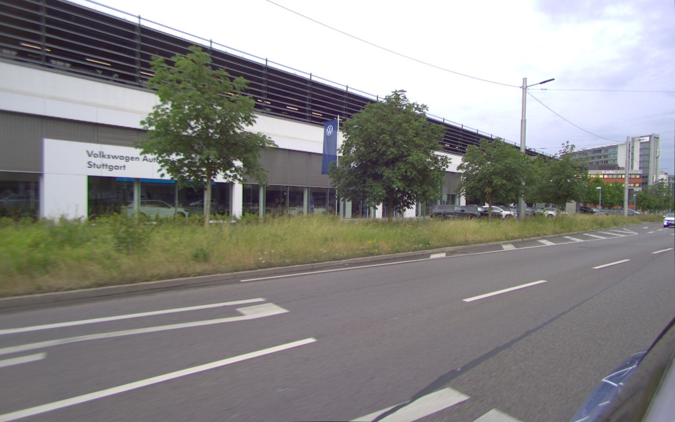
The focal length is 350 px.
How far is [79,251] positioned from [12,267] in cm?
141

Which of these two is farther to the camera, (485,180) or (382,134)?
(485,180)

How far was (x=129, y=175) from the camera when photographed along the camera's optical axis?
851 inches

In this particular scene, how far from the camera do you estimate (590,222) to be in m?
30.4

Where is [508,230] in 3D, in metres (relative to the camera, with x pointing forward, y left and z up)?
(18.31, -9.19, -1.19)

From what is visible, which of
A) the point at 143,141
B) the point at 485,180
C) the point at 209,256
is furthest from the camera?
the point at 485,180

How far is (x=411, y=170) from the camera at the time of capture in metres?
16.7

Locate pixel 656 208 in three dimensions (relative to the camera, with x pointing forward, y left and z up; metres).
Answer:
(66.61, -61.78, -0.25)

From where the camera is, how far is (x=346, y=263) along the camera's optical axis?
948 centimetres

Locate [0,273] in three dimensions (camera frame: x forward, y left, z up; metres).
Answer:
(5.70, 5.43, -1.04)

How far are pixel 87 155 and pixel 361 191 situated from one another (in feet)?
52.5

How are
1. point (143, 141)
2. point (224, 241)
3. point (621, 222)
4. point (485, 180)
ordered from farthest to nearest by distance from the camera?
point (621, 222) → point (485, 180) → point (143, 141) → point (224, 241)

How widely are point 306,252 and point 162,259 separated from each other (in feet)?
12.1

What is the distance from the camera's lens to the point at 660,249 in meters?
13.6

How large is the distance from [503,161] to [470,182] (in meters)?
4.33

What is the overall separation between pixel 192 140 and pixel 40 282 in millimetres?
9430

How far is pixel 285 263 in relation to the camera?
8508 mm

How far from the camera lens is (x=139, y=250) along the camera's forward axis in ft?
26.5

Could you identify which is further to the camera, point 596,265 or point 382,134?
point 382,134

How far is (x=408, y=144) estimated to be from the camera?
17501 millimetres

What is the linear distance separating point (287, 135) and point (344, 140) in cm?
1221

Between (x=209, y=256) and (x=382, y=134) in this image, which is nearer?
(x=209, y=256)

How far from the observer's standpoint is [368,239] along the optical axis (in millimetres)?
12188
